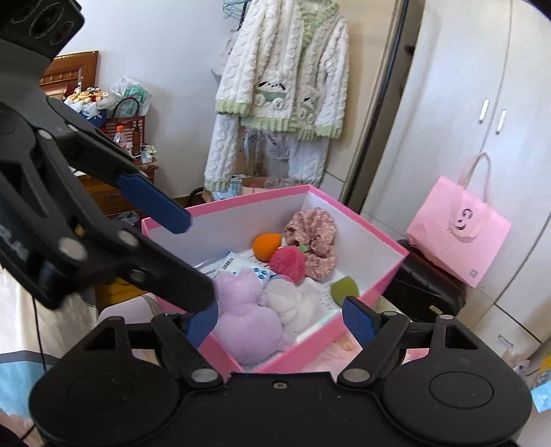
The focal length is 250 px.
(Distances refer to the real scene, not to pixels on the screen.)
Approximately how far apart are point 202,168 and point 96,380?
1635 millimetres

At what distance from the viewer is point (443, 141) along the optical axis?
719 millimetres

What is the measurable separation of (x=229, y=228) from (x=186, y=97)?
4.041 feet

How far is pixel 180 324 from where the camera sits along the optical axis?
10.3 centimetres

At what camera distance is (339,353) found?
30.6 centimetres

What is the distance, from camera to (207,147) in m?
1.460

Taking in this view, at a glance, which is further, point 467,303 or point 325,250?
point 467,303

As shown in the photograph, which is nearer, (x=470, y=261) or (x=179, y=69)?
(x=470, y=261)

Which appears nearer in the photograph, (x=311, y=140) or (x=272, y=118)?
(x=272, y=118)

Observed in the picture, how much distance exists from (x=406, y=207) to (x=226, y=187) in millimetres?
744

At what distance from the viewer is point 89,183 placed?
0.841m

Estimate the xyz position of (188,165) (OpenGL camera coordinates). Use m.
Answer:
(-0.563, 0.488, -1.458)

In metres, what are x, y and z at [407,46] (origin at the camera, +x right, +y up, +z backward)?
(0.597, 0.925, -0.812)

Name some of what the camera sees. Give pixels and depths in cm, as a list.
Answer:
- lilac plush (248,320): 25.4 cm
- fleece jacket (286,79): 80.1 cm
- pink box (241,203): 34.5 cm
- white plush (293,303): 30.2 cm

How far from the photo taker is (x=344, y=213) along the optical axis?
1.291ft

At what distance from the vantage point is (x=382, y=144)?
1.009m

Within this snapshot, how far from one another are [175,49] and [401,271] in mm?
1459

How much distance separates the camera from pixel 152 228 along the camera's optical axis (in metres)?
0.259
